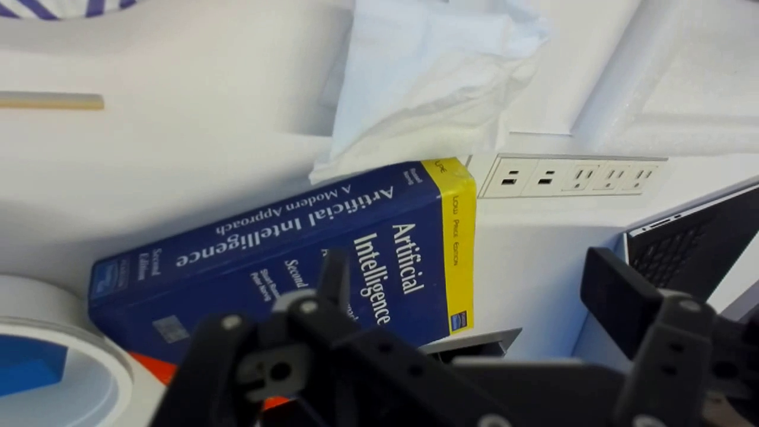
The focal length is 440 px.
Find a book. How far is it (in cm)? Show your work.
Pixel: (290, 243)
Opposite edges: (90, 277), (473, 249)
Size in the image = sqrt((473 - 90)**2 + (277 - 249)**2) = 384 px
Physical size ~ 25.0 cm
Distance from the camera = focal length * physical size / size in the image = 440 * 25.0 / 384 = 28.6 cm
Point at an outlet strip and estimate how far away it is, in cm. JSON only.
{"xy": [561, 177], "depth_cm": 37.0}
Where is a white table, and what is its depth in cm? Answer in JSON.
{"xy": [207, 88], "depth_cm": 22.6}
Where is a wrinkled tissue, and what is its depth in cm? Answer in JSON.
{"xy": [427, 83], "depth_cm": 26.8}
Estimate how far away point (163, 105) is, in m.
0.224
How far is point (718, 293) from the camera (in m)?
0.677
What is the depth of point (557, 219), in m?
0.417
